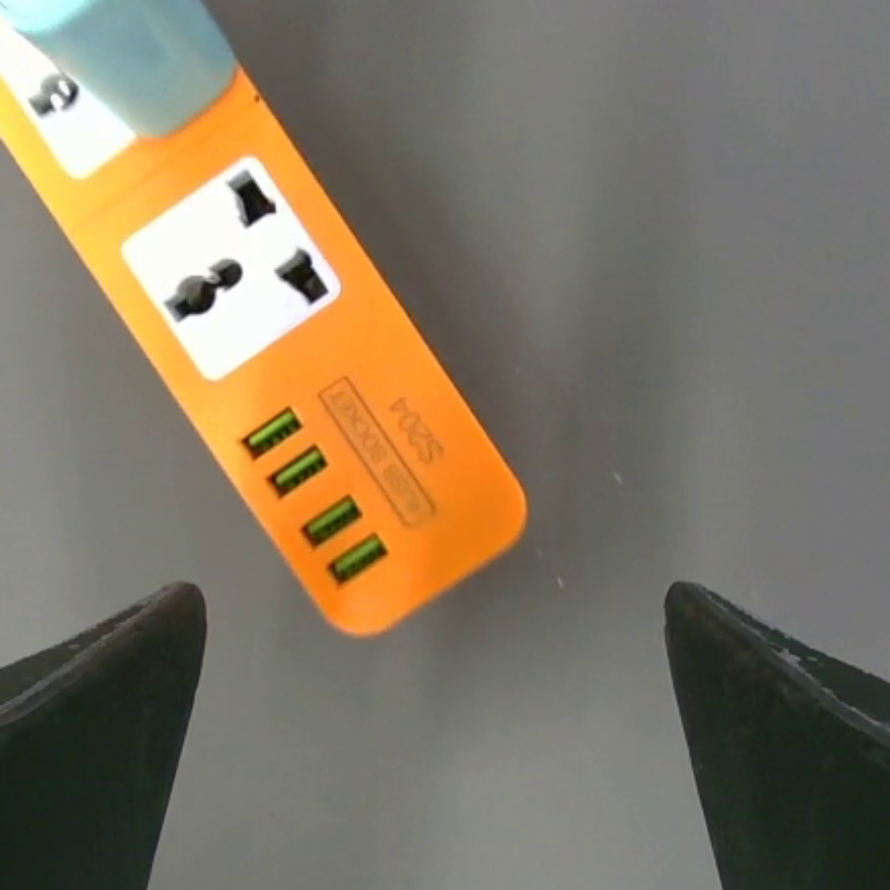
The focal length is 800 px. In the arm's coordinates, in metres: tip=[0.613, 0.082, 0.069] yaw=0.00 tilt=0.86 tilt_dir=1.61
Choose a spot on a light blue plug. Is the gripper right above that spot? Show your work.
Light blue plug: pixel (159, 61)
Going straight down, the gripper lands at: (437, 591)
Gap right in the picture ≈ -0.050 m
Gap up in the picture ≈ 0.096 m
Picture right, in the arm's axes = (cos(yaw), sin(yaw)) = (cos(0.00), sin(0.00)) = (1.000, 0.000)
Picture up, in the arm's axes = (-sin(yaw), cos(yaw)) = (0.000, 1.000)
Move = gap right · picture right + gap up · picture up = -0.050 · (1.000, 0.000) + 0.096 · (0.000, 1.000) = (-0.050, 0.096) m
Target = tip + move = (0.613, 0.082) + (-0.050, 0.096) = (0.563, 0.178) m
Distance to move = √((-0.050)² + 0.096²) = 0.108 m
Lined up (within 0.02 m)? 0.108 ≥ 0.02, so no
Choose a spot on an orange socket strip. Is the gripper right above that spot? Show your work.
Orange socket strip: pixel (248, 292)
Going straight down, the gripper lands at: (437, 591)
Gap right in the picture ≈ -0.039 m
Gap up in the picture ≈ 0.059 m
Picture right, in the arm's axes = (cos(yaw), sin(yaw)) = (cos(0.00), sin(0.00)) = (1.000, 0.000)
Picture up, in the arm's axes = (-sin(yaw), cos(yaw)) = (0.000, 1.000)
Move = gap right · picture right + gap up · picture up = -0.039 · (1.000, 0.000) + 0.059 · (0.000, 1.000) = (-0.039, 0.059) m
Target = tip + move = (0.613, 0.082) + (-0.039, 0.059) = (0.574, 0.141) m
Distance to move = √((-0.039)² + 0.059²) = 0.071 m
Lined up (within 0.02 m)? 0.071 ≥ 0.02, so no
